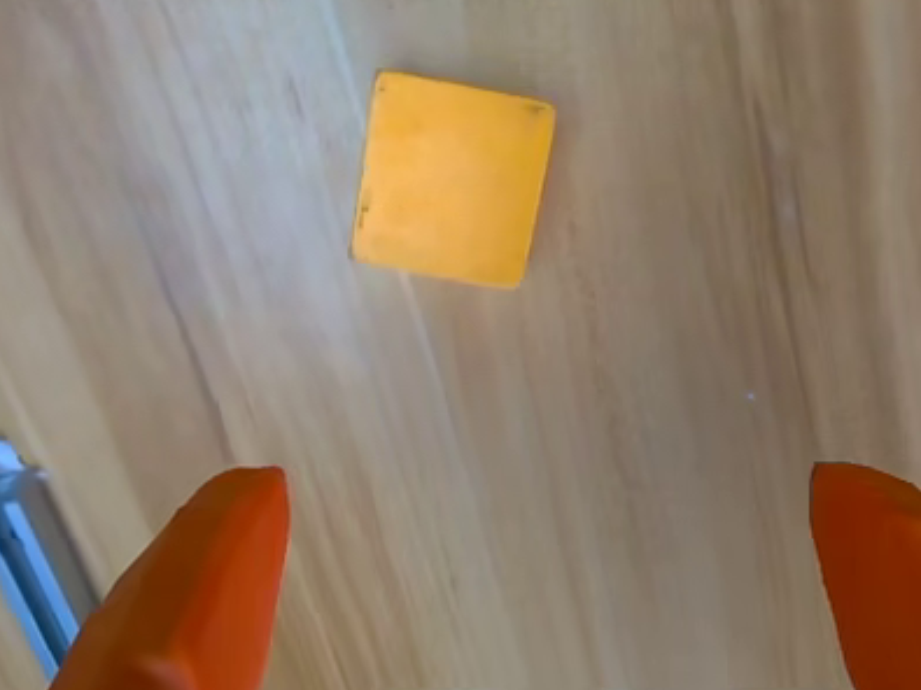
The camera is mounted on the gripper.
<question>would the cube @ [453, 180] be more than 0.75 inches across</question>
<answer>Yes.</answer>
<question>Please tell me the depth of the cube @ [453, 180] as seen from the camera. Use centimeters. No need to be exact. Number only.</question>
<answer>19</answer>
